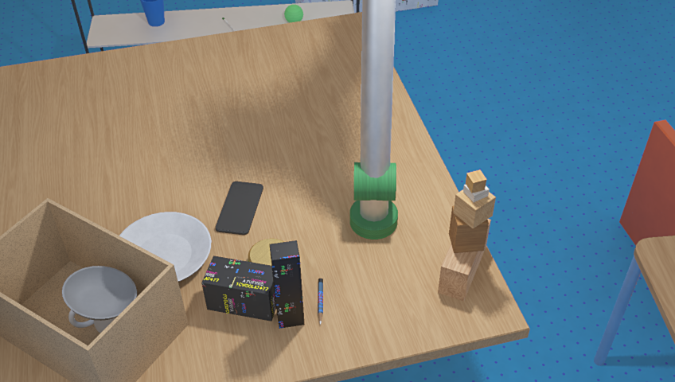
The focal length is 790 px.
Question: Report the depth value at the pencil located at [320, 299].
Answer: 1.48 m.

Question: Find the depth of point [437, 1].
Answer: 3.32 m.

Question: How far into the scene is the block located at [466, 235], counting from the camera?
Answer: 1.43 m.

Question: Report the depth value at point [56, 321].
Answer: 1.46 m.

